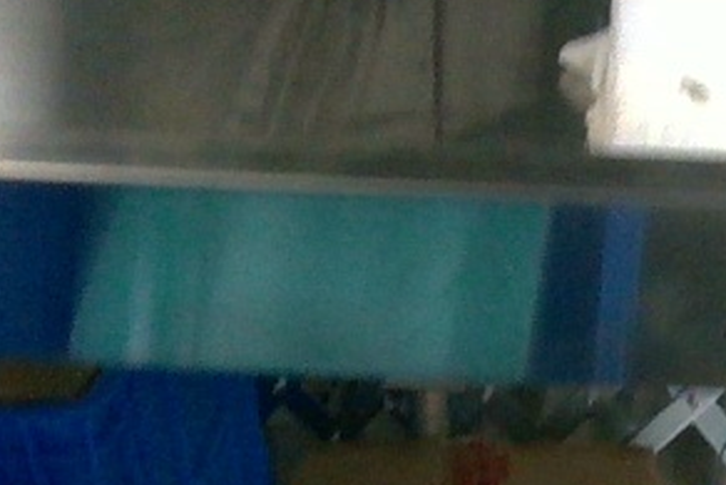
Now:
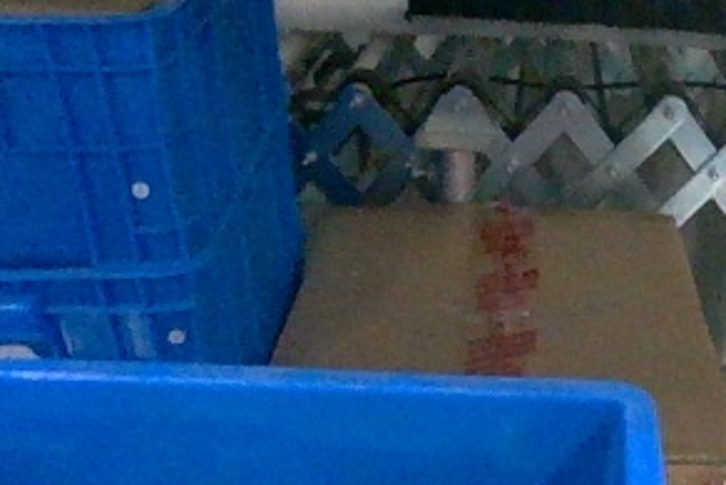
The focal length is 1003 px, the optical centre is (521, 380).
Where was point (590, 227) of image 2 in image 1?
[566, 464]
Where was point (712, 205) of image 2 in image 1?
[692, 429]
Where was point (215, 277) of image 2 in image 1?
out of view
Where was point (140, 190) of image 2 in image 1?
out of view
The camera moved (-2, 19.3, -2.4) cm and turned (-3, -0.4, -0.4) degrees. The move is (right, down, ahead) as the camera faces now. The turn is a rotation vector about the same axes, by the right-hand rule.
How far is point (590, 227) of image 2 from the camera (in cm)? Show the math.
Same point in image 1: (566, 464)
Lens distortion: small
Without the rotation = (566, 464) rotated by (3, 0.4, 0.4) degrees = (572, 412)
Disparity in y = 412 - 227 = 185 px
Pixels from centre = 412 - 380 = 32 px
Depth = (focal length * move down - pixels from centre * move ahead) / disparity = (1003 * 19.3 - 32 * (-2.4)) / 185 = (19357.9 - (-76.8)) / 185 = 19434.7 / 185 = 105.1 cm
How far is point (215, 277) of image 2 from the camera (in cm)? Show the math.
Same point in image 1: out of view, so can't triangulate
Depth by eye: about 69.6 cm
